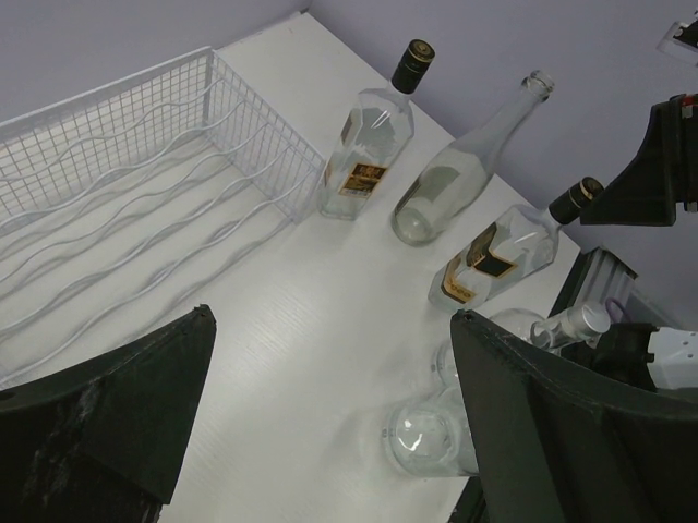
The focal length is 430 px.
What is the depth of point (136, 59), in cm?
59.8
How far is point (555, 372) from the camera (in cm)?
8.9
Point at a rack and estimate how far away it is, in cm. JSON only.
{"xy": [166, 166], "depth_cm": 58.0}
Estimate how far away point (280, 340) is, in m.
0.531
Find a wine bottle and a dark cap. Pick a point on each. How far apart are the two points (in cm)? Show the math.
Wine bottle: pixel (517, 245), depth ≈ 48.8 cm
Dark cap: pixel (565, 209), depth ≈ 43.6 cm
Offset across the image ≈ 4.5 cm
Depth offset = 48.8 - 43.6 = 5.2 cm
Distance = √(offset across the image² + depth offset²) = √(4.5² + 5.2²) = 6.9 cm
